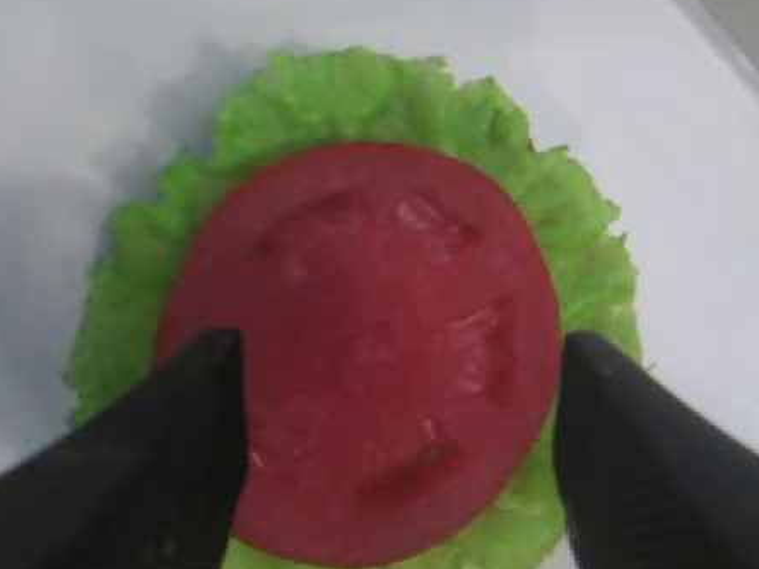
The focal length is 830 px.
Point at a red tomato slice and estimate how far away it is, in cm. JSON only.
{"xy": [382, 277], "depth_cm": 16.1}
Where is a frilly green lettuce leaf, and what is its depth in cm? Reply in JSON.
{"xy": [303, 103], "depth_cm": 16.5}
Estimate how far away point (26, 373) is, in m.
0.177
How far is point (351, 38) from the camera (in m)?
0.191
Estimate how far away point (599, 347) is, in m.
0.111
